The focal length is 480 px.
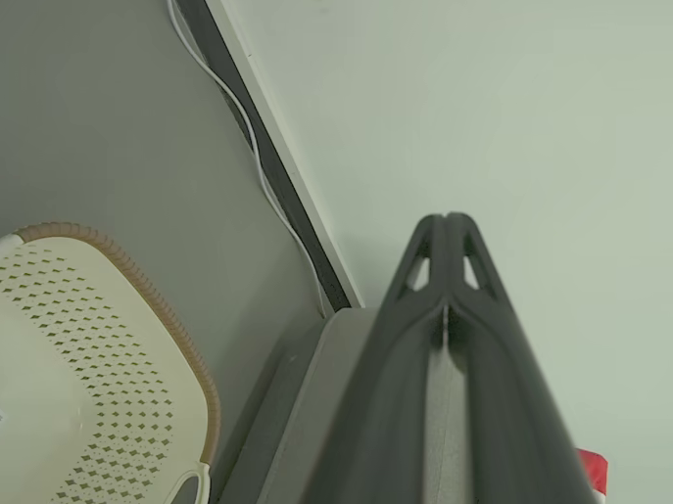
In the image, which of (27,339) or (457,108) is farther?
(457,108)

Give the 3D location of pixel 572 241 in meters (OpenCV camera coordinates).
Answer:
(0.351, -0.013, 0.668)

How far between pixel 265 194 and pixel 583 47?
0.497 m

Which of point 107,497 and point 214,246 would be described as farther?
point 214,246

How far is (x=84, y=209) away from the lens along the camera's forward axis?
518 millimetres

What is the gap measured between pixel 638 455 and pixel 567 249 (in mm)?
681

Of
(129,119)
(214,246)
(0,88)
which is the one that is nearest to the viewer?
(0,88)

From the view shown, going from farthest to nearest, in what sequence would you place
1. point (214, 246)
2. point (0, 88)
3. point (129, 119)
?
point (214, 246) → point (129, 119) → point (0, 88)

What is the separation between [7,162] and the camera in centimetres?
45.5

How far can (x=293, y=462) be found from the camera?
1.929 feet

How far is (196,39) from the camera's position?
0.623m

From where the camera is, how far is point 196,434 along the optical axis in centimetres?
47.0

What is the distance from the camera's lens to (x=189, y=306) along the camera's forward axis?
635 mm

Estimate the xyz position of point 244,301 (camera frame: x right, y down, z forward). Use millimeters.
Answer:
(-127, 70, 726)

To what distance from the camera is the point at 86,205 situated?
0.520 metres

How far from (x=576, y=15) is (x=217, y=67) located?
451mm

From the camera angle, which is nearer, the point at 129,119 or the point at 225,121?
the point at 129,119

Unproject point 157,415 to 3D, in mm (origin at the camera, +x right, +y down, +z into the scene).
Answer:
(-162, 150, 491)

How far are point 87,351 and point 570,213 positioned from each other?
0.585 metres

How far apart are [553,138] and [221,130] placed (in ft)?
1.469

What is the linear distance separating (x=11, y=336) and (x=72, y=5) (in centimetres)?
31.9

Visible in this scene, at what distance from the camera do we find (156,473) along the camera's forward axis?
0.468 meters

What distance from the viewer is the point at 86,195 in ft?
1.706
